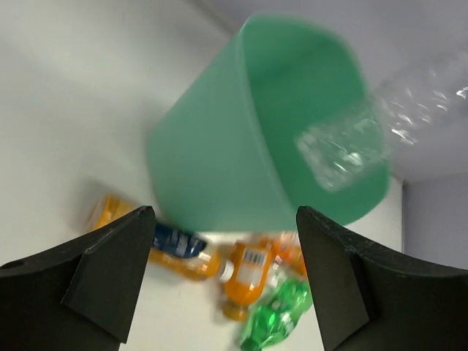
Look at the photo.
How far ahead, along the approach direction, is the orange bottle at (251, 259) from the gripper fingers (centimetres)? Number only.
9.5
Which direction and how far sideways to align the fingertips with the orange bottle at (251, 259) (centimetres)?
right by 2.9
